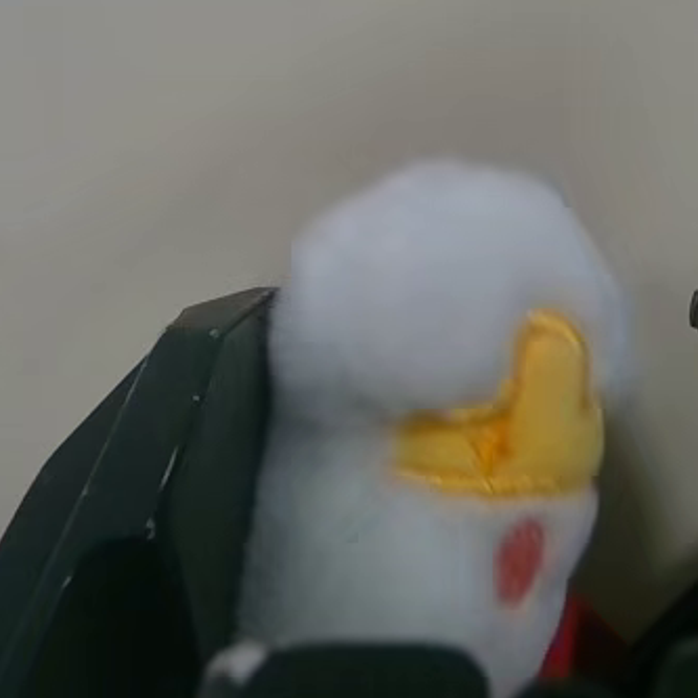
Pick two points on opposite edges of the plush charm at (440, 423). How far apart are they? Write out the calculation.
Physical span ~ 3.5 cm
Opposite edges: (273, 382), (598, 462)
Span in the image = sqrt((598 - 273)**2 + (462 - 382)**2) = 335 px
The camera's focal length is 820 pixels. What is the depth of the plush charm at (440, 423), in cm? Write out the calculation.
Depth = focal length * physical span / span in the image = 820 * 3.5 / 335 = 8.6 cm
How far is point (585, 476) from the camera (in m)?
0.085
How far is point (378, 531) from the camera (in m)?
0.079
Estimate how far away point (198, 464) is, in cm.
6.7
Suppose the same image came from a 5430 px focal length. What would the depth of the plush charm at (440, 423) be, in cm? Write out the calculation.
Depth = focal length * physical span / span in the image = 5430 * 3.5 / 335 = 56.7 cm
